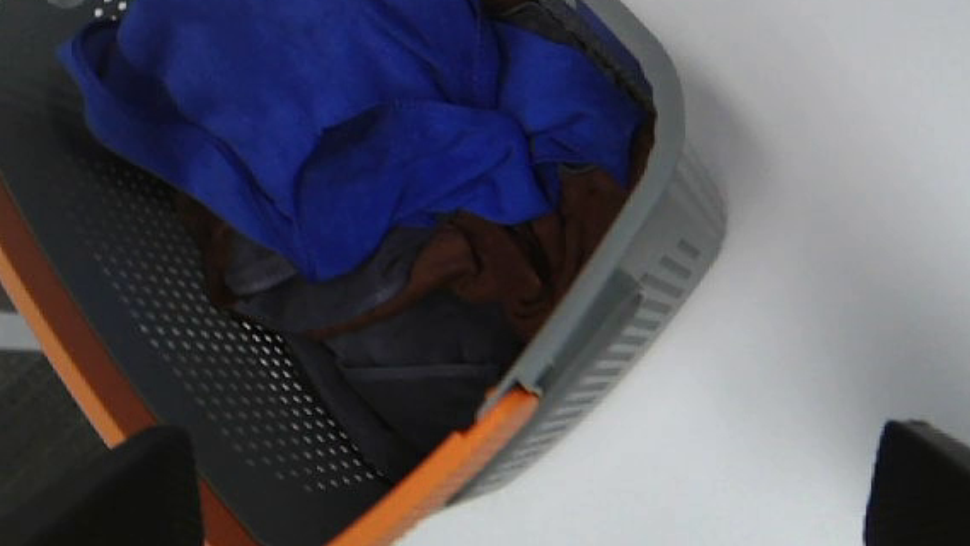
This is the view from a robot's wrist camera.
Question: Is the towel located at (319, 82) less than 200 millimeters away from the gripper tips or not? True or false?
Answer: False

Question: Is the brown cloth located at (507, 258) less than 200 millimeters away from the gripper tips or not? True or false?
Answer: False

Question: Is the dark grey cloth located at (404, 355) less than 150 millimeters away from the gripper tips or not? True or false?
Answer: False

